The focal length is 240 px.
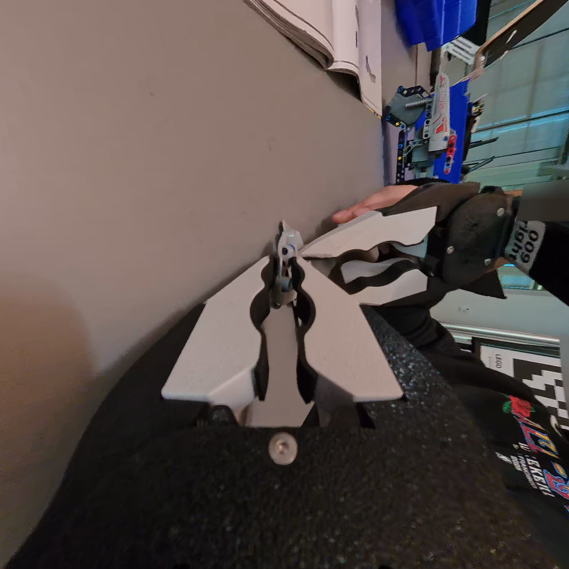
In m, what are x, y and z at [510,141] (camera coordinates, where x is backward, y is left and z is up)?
(-4.854, -4.595, 2.907)

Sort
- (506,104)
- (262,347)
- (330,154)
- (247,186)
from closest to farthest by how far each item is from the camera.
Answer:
1. (262,347)
2. (247,186)
3. (330,154)
4. (506,104)

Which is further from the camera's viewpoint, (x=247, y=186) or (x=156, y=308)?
(x=247, y=186)

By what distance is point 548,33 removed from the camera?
14.058 feet

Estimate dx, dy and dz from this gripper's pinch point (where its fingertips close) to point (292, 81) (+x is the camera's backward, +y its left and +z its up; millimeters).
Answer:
(-13, -5, 127)

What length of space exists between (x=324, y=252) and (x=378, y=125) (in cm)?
28.9

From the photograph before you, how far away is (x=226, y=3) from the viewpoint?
117 mm

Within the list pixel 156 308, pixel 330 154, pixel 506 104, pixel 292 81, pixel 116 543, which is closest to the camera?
pixel 116 543

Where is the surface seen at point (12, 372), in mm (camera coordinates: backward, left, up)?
(-68, 77, -25)

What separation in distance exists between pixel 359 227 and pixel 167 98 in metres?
0.127

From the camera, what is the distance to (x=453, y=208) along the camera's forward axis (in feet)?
0.559

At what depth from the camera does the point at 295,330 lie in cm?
19.5

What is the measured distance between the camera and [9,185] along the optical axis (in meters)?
0.065

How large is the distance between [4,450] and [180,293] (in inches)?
2.66

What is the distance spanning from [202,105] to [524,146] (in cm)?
720.5

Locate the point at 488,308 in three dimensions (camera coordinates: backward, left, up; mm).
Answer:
(-3442, -2946, -353)

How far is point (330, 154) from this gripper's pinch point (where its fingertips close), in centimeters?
13.6

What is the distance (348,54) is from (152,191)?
8.69 inches

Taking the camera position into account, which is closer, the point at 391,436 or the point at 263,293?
the point at 391,436

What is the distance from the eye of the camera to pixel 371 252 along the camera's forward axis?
235mm

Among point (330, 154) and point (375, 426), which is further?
point (330, 154)

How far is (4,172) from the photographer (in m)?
0.064

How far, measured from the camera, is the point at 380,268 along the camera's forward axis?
8.35 inches

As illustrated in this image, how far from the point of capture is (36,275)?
2.77 inches

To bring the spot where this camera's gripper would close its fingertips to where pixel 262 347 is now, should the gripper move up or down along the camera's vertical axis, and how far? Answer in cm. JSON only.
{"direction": "down", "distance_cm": 3.5}

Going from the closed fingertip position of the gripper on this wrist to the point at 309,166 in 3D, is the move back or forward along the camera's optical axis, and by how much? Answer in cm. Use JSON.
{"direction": "forward", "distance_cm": 4.1}

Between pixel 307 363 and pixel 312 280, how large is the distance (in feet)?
0.156
